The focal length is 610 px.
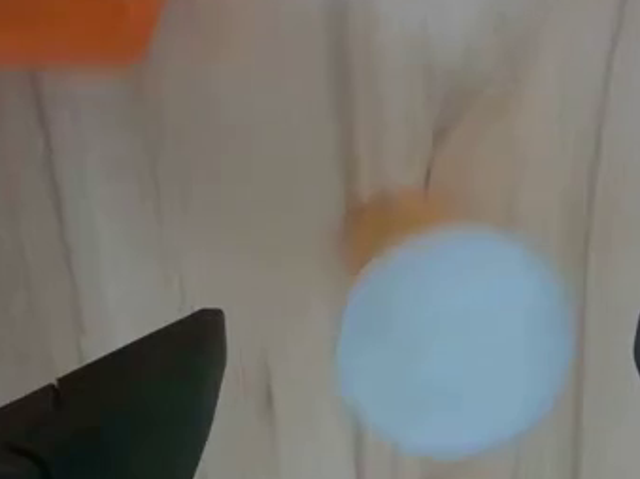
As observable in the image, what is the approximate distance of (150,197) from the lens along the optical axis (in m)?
0.173

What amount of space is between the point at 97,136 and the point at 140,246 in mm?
32

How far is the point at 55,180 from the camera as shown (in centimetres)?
17.2

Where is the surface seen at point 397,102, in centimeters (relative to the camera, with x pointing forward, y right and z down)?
(16.6, 2.2, -3.8)

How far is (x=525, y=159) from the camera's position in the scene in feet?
0.558

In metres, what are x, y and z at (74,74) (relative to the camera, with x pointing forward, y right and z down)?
(0.165, -0.064, -0.043)

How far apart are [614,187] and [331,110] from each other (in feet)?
0.280

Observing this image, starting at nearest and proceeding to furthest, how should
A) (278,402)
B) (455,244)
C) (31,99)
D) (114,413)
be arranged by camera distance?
(114,413), (455,244), (31,99), (278,402)

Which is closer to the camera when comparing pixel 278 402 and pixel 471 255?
pixel 471 255

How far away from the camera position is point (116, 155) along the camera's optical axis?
0.170m

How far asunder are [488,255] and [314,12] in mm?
87

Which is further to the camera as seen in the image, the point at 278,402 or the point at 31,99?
the point at 278,402

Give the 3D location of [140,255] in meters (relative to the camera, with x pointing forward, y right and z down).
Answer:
(0.177, -0.050, 0.004)

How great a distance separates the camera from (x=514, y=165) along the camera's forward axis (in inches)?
6.70

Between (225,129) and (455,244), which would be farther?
(225,129)

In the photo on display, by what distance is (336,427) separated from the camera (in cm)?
19.1

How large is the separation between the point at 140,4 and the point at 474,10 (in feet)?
0.301

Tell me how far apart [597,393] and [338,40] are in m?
0.134

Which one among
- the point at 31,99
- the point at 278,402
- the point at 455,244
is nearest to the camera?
the point at 455,244

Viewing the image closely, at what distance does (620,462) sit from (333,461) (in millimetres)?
95

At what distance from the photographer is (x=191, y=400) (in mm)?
94

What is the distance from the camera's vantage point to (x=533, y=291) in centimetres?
11.0

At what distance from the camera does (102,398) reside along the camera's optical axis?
0.240ft
